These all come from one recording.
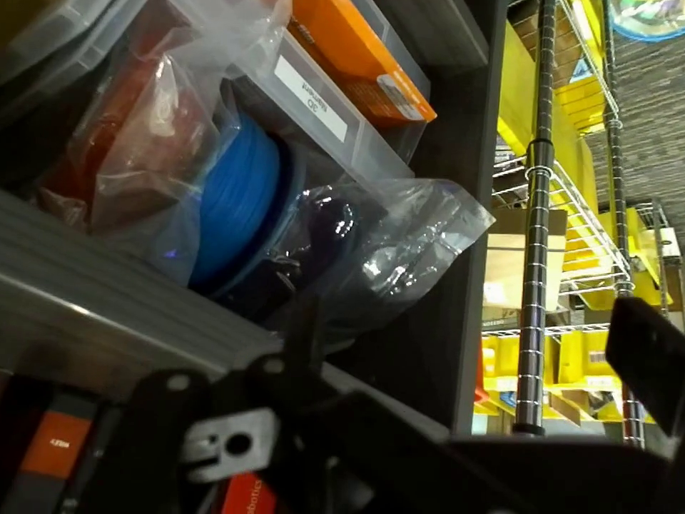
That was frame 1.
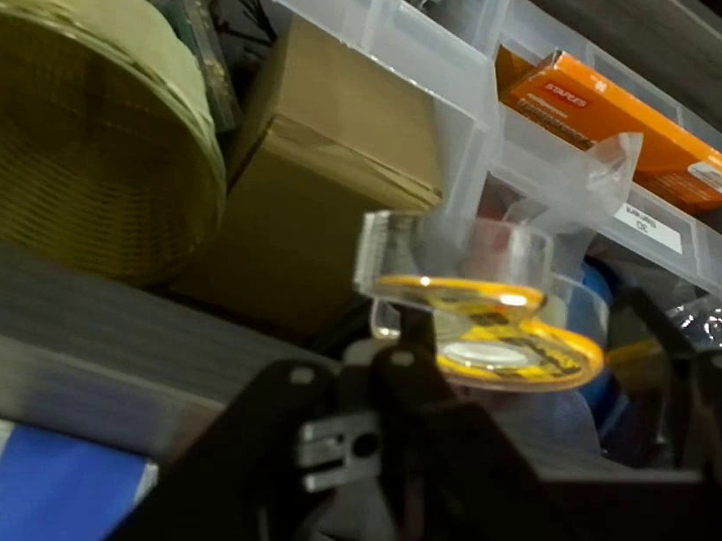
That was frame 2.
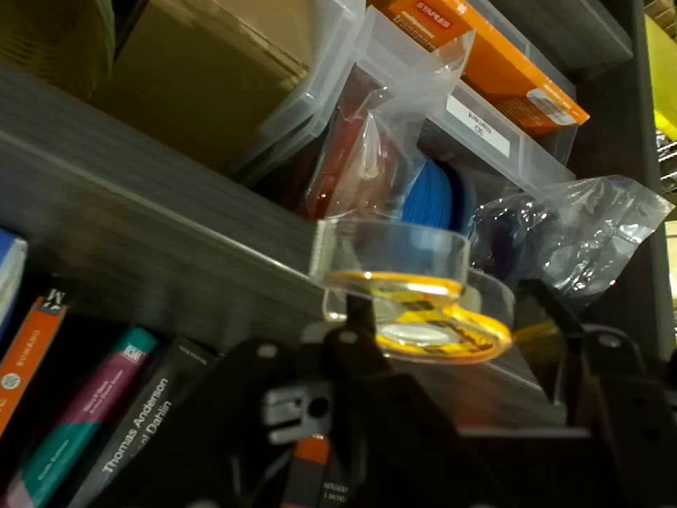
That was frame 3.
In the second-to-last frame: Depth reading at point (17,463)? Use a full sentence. The distance from the camera to point (17,463) is 232mm.
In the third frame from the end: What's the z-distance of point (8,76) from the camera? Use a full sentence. Point (8,76) lies at roughly 304mm from the camera.
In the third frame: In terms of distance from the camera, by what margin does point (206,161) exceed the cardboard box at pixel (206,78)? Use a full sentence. Seen from the camera, point (206,161) lies further off than the cardboard box at pixel (206,78) by about 65mm.
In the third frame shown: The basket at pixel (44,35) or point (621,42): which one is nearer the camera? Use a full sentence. Comparing the basket at pixel (44,35) with point (621,42), the nearer to the camera is the basket at pixel (44,35).
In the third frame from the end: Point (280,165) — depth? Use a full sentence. In camera coordinates, point (280,165) has a depth of 435mm.
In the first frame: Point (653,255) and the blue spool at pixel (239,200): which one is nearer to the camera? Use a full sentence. When point (653,255) and the blue spool at pixel (239,200) are compared by distance to the camera, the closer is the blue spool at pixel (239,200).
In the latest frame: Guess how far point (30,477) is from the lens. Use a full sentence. The depth of point (30,477) is 297mm.
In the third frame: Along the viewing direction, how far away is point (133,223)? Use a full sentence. The range from the camera to point (133,223) is 200mm.
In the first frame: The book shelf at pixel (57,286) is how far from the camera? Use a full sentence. The distance from the camera to the book shelf at pixel (57,286) comes out to 173mm.
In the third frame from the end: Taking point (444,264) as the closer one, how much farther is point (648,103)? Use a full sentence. The extra depth of point (648,103) over point (444,264) is 1585mm.
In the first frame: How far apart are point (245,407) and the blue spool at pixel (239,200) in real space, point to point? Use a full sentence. Point (245,407) and the blue spool at pixel (239,200) sit about 298mm from each other.
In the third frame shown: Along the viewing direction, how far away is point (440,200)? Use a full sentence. The depth of point (440,200) is 461mm.
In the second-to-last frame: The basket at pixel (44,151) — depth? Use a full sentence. The basket at pixel (44,151) is at a depth of 412mm.
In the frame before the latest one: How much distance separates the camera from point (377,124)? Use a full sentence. The camera is separated from point (377,124) by 348mm.
